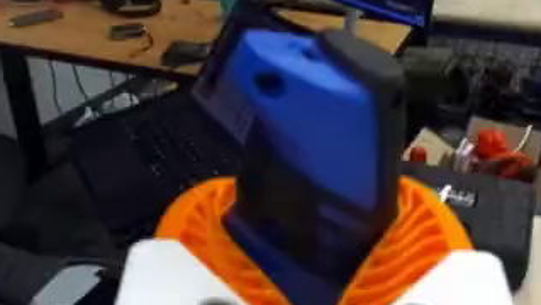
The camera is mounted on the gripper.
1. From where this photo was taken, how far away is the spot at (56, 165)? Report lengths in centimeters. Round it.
271 centimeters
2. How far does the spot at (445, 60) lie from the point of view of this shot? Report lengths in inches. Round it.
114 inches
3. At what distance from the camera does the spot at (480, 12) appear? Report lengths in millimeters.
2072 millimeters
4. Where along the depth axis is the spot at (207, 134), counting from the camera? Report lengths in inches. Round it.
41 inches
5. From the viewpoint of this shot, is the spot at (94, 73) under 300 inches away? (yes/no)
Yes
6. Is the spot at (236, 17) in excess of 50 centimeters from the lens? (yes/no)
Yes
